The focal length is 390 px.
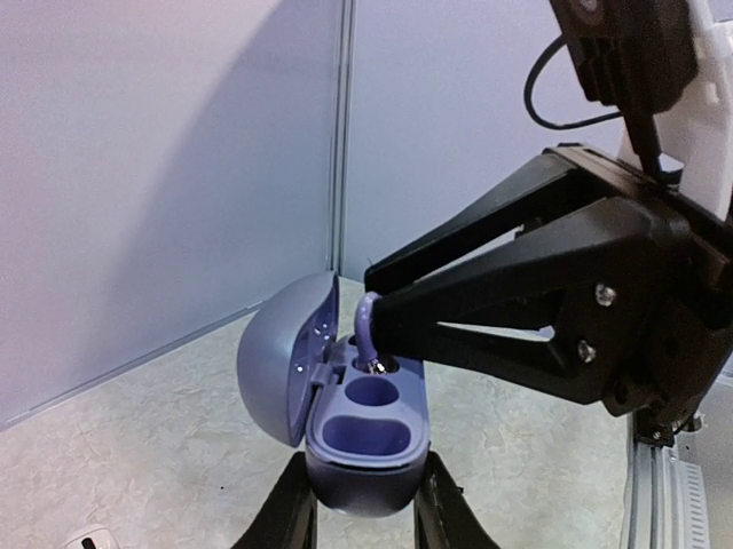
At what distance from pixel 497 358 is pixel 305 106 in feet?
2.67

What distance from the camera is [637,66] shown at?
0.227ft

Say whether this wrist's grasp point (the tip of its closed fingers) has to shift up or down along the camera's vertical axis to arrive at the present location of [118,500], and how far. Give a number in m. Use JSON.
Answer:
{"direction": "down", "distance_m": 0.200}

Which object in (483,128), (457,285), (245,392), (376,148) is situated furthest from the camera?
(376,148)

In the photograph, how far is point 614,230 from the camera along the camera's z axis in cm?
8.2

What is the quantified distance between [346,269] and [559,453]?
28.28 inches

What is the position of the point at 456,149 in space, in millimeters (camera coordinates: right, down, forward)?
(197, -255, 785)

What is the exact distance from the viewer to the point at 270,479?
1.266ft

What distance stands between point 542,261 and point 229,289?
72.8 cm

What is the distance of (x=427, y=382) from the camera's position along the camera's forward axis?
0.58 metres

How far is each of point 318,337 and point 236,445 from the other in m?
0.41

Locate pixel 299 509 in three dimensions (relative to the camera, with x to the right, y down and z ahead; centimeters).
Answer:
(-1.4, 5.2, 7.2)

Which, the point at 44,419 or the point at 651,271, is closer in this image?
the point at 651,271

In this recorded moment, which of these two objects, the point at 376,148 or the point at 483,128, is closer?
the point at 483,128

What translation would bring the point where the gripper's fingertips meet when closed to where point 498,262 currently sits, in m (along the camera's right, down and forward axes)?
(0.033, -0.054, 0.000)

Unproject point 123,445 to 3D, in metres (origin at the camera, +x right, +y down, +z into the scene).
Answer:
(-0.302, 0.222, 0.393)

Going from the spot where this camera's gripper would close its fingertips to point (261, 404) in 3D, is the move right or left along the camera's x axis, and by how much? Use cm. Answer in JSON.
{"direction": "left", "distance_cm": 2.0}

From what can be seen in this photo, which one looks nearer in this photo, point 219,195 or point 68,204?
point 68,204

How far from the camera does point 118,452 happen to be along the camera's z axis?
381mm

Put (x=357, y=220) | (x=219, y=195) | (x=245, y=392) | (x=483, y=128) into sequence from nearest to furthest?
(x=245, y=392)
(x=219, y=195)
(x=483, y=128)
(x=357, y=220)

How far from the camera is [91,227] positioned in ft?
1.55

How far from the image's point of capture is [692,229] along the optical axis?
0.08 metres

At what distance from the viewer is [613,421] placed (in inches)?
18.71

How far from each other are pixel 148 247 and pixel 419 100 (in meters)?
0.62

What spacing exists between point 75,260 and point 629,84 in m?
0.62

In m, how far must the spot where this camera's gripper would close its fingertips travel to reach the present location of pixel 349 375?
0.03

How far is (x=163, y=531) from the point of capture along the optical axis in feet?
0.97
